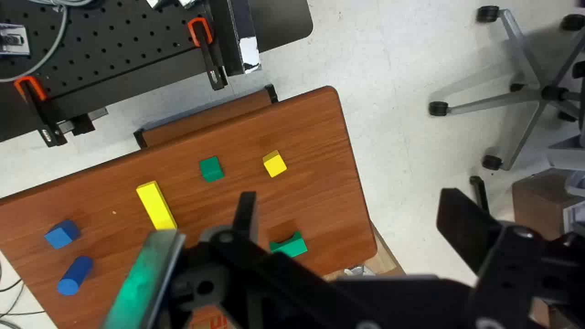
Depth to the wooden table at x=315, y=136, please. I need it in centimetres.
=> Looks like 56.4 centimetres.
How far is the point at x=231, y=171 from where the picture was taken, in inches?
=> 22.0 inches, roughly.
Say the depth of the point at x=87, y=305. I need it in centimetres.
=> Estimated at 59.8 centimetres.
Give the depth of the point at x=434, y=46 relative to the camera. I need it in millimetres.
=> Estimated at 1349 millimetres.
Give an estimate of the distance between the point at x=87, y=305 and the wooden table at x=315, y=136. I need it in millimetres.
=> Around 502 millimetres.
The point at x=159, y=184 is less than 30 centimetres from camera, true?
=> no
